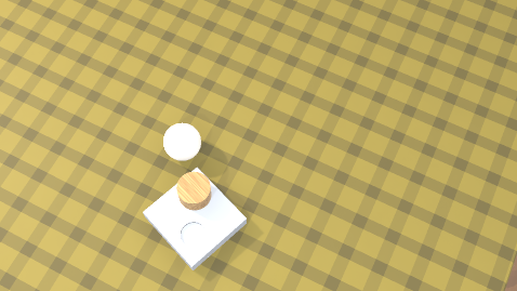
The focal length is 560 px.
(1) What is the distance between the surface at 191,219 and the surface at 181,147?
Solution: 7.9 centimeters
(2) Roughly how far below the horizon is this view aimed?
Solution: 65 degrees
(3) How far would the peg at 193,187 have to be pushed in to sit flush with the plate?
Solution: 2.3 centimeters
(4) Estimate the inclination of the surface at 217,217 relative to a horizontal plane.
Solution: 0 degrees
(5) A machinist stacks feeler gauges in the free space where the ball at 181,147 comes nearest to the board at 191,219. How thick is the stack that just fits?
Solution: 1.3 centimeters
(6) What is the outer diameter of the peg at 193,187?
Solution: 3.6 centimeters
